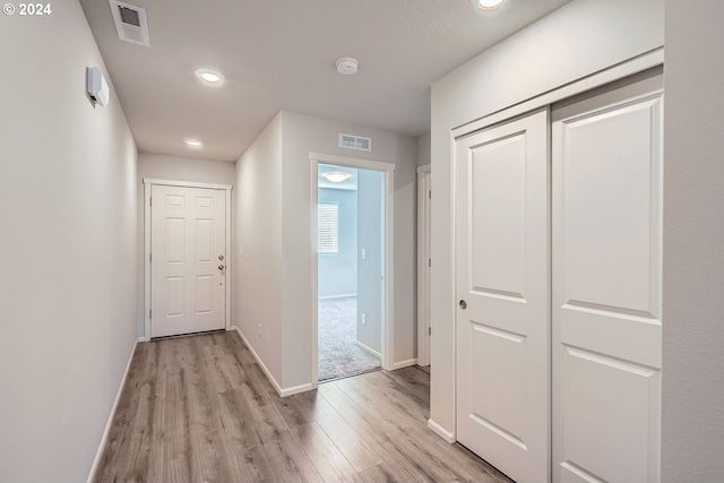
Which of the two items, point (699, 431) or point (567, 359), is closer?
point (699, 431)

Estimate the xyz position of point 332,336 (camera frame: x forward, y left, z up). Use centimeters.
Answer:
(449, 42, -134)

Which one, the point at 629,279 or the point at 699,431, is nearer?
the point at 699,431

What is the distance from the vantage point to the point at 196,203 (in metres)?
4.65

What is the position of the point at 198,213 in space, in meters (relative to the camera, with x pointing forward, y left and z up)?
(4.67, 2.40, 0.41)

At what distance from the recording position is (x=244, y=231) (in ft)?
14.0

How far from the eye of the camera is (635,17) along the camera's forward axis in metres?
1.30

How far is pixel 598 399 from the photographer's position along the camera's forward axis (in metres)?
1.46

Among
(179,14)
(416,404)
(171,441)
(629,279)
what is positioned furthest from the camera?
(416,404)

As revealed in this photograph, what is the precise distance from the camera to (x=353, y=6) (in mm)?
1544

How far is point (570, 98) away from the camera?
1.57m

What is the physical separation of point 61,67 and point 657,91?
2.46 meters

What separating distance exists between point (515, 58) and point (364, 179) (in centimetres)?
235

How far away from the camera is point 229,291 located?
4863 millimetres

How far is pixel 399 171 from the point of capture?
3.41 meters

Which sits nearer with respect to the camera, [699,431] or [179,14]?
[699,431]

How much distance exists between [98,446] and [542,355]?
2.67 m

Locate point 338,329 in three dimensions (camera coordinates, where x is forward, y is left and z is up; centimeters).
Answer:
(485, 35, -134)

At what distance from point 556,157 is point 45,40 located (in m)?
2.23

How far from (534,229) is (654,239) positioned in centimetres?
49

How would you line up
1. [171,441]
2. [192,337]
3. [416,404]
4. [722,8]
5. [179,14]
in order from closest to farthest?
[722,8], [179,14], [171,441], [416,404], [192,337]

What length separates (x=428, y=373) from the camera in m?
3.28

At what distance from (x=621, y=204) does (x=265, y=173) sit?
2.95m
